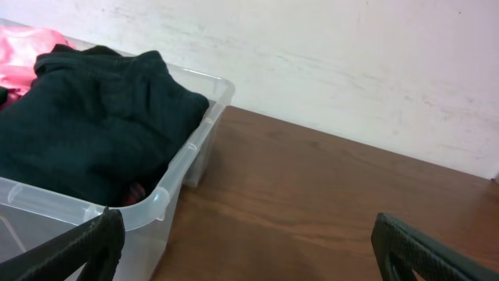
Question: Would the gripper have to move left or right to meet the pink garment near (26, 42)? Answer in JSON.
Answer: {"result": "left"}

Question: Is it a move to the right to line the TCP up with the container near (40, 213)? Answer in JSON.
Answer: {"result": false}

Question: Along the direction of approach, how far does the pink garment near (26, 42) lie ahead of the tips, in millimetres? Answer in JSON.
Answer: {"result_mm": 259}

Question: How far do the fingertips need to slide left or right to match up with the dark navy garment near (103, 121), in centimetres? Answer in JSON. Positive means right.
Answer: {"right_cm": -12.9}

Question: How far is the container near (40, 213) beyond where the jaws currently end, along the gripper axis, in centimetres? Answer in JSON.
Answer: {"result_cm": 4.0}

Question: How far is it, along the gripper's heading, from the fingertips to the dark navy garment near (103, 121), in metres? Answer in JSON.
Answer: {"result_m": 0.137}

